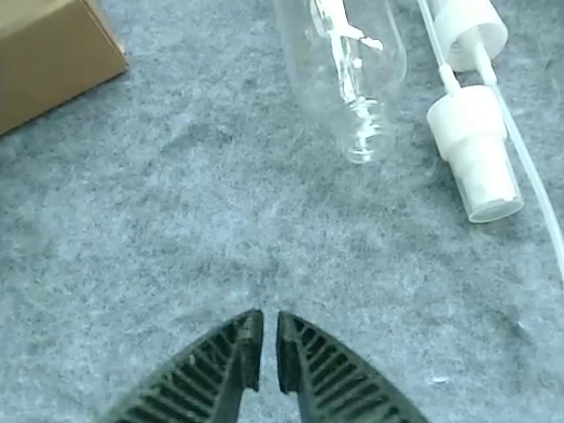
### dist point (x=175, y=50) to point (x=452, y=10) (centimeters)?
The real-world distance between point (x=175, y=50) and point (x=452, y=10) is approximately 11.7 centimeters.

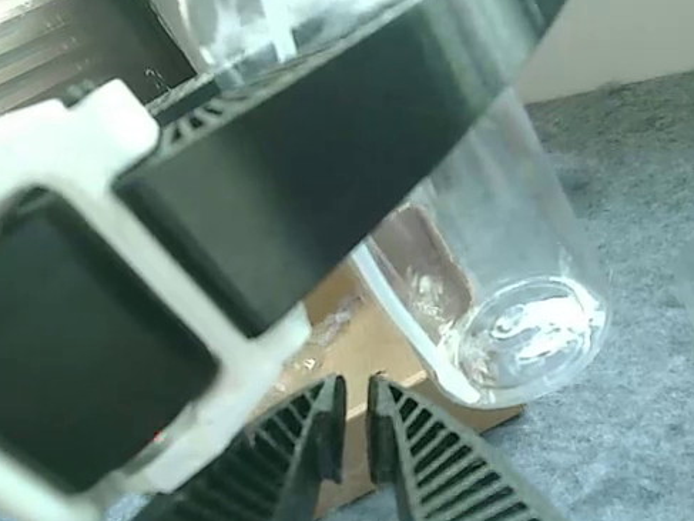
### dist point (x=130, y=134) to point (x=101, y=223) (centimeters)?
The real-world distance between point (x=130, y=134) and point (x=101, y=223) is approximately 1.0 centimeters.

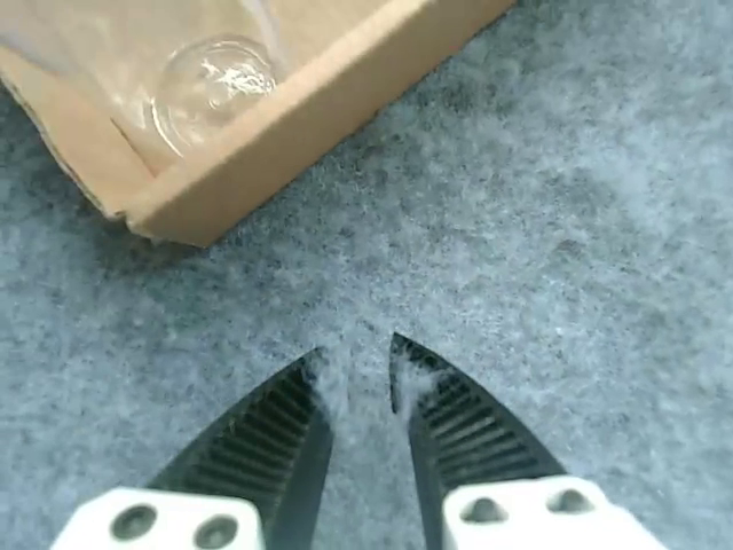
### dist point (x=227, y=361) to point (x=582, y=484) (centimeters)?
The real-world distance between point (x=227, y=361) and point (x=582, y=484) is approximately 8.9 centimeters.

